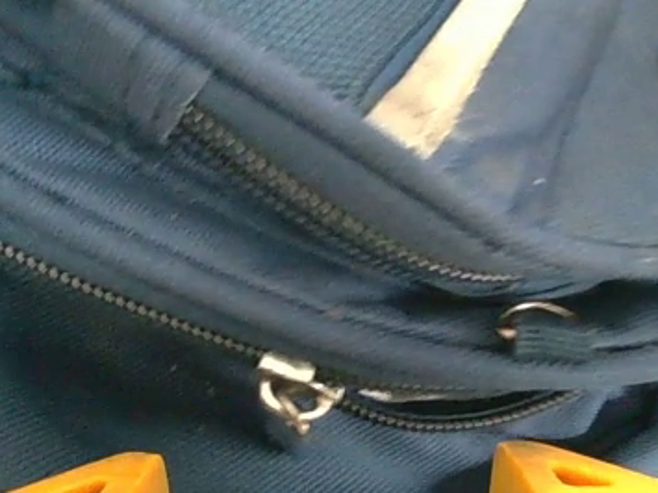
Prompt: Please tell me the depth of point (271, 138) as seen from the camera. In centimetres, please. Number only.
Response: 8.2

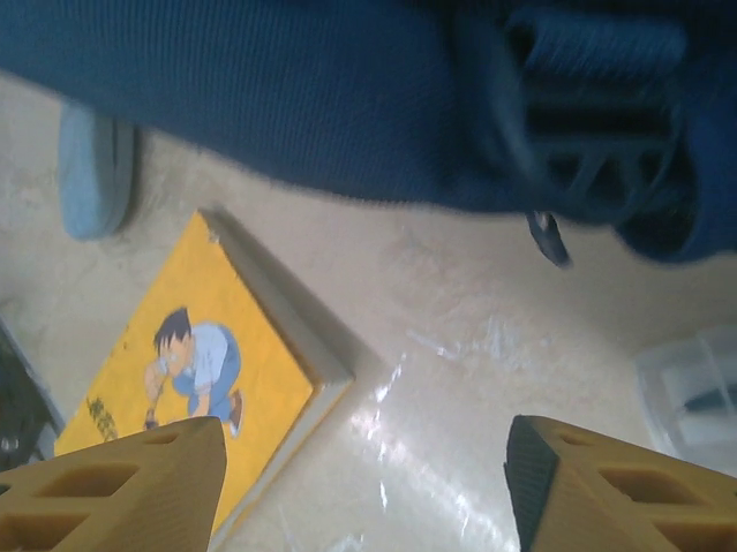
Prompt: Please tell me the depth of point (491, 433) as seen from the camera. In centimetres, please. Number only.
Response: 17.8

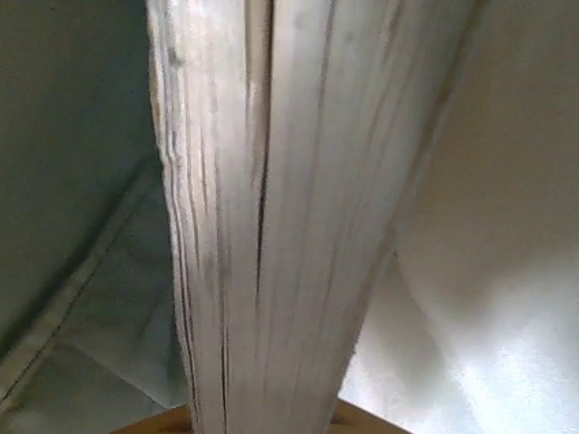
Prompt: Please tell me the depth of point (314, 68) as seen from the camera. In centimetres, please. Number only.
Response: 4.9

